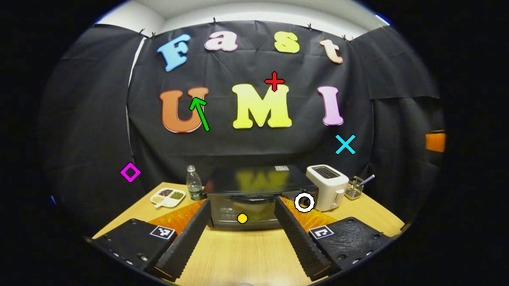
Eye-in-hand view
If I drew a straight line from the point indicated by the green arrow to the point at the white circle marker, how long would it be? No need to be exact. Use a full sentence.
In the real scene, the point indicated by the green arrow and the point at the white circle marker are separated by 73 centimetres, point to point.
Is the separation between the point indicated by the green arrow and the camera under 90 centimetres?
Yes.
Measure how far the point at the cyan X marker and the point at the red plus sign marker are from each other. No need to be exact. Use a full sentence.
The vector from the point at the cyan X marker to the point at the red plus sign marker has a length of 63 centimetres.
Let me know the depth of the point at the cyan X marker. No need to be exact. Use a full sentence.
Looking through the camera, the point at the cyan X marker is about 75 centimetres away.
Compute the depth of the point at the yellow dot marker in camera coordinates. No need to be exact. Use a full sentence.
The distance from the camera to the point at the yellow dot marker is 33 centimetres.
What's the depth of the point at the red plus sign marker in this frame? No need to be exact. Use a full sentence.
The point at the red plus sign marker is at a depth of 72 centimetres.
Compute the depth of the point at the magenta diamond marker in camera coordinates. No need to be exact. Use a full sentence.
The point at the magenta diamond marker appears at a camera distance of 57 centimetres.
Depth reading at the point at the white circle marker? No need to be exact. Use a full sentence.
As far as I can tell, the point at the white circle marker is 32 centimetres from the camera.
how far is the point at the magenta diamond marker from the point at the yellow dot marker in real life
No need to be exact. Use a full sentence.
The distance separating the point at the yellow dot marker and the point at the magenta diamond marker is roughly 76 centimetres.
